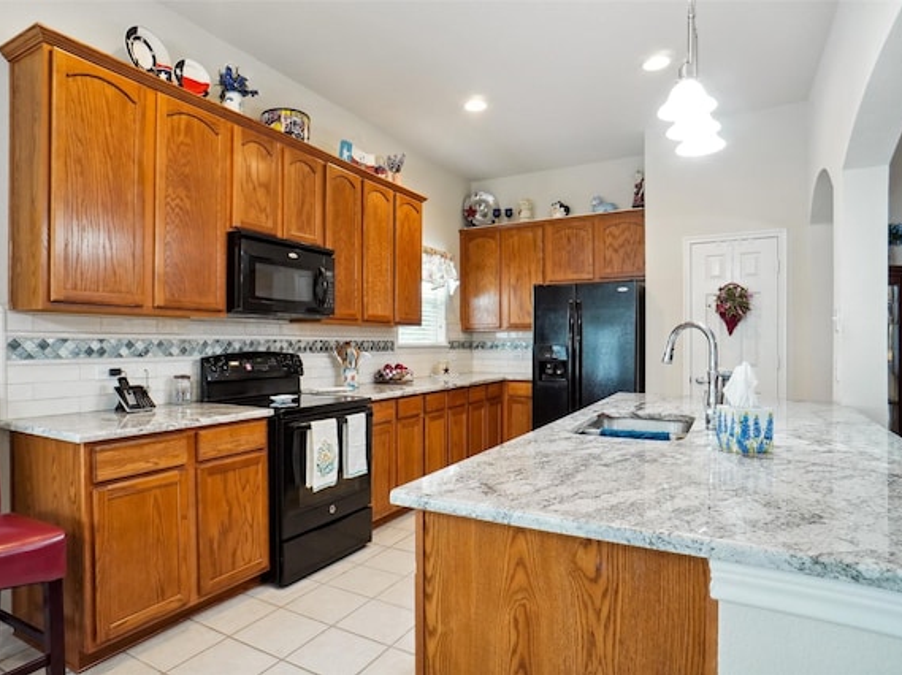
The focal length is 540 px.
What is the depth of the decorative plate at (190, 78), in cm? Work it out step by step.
Endpoints: (192, 60), (192, 94)
Physical size ≈ 17.0 cm
Apparent size = 94 - 60 = 34 px
Depth = focal length · physical size / apparent size = 540 · 17.0 / 34 = 270.0 cm
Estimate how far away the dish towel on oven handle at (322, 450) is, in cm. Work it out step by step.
Endpoints: (322, 419), (322, 489)
Physical size ≈ 37.1 cm
Apparent size = 489 - 419 = 70 px
Depth = focal length · physical size / apparent size = 540 · 37.1 / 70 = 286.2 cm
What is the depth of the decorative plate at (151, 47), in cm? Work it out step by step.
Endpoints: (127, 29), (170, 72)
Physical size ≈ 28.5 cm
Apparent size = √((170 - 127)² + (72 - 29)²) = 61 px
Depth = focal length · physical size / apparent size = 540 · 28.5 / 61 = 252.3 cm
